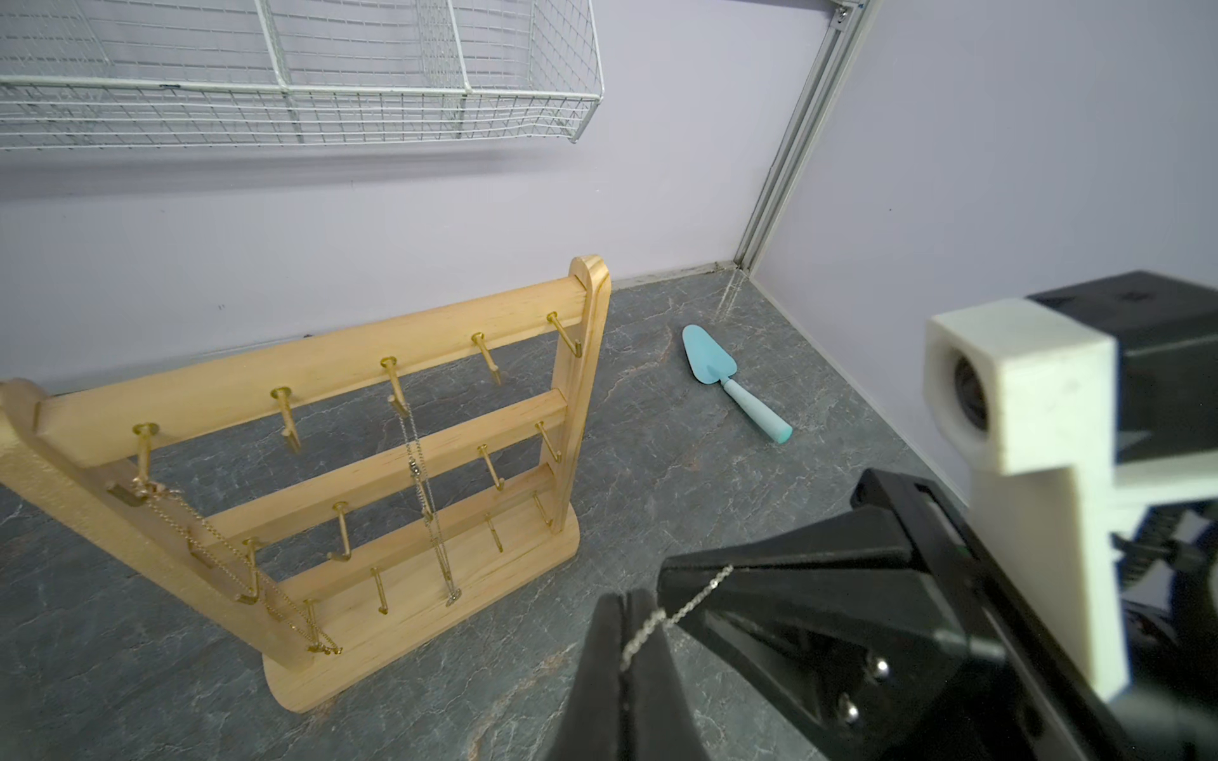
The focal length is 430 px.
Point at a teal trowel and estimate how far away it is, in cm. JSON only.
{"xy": [712, 363], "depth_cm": 60.3}
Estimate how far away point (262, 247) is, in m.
0.458
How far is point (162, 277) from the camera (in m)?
0.433
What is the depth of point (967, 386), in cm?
8.8
